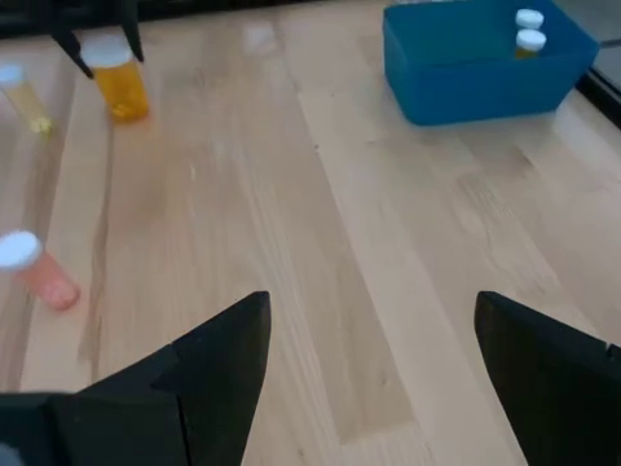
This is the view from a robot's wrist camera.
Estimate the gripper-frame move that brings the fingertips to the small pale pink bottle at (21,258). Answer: 19.6 cm left, 4.4 cm down, 13.2 cm forward
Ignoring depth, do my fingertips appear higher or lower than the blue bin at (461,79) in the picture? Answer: lower
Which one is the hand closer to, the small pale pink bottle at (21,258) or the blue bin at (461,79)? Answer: the small pale pink bottle
